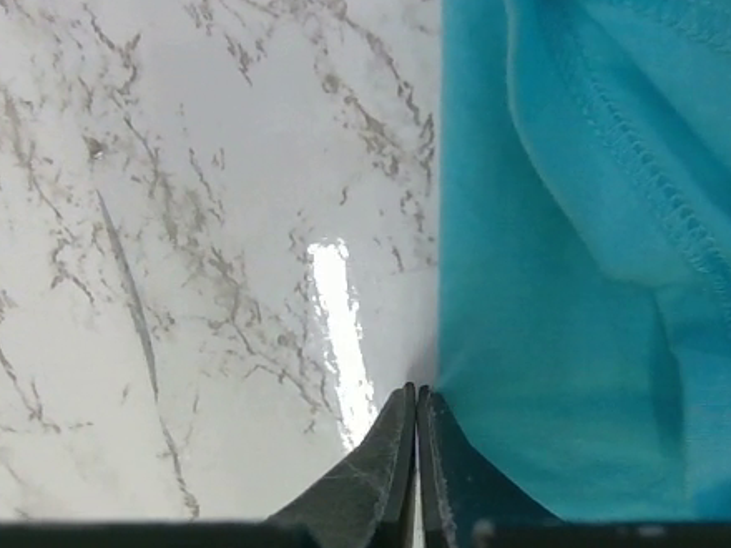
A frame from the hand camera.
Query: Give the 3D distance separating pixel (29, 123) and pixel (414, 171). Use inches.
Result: About 3.6 in.
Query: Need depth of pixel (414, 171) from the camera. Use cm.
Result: About 14.0 cm.
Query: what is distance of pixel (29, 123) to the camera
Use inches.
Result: About 6.3 in.
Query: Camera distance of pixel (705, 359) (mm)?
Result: About 123 mm.
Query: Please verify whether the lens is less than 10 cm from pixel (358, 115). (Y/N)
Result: N.
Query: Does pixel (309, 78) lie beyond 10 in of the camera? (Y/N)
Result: N.
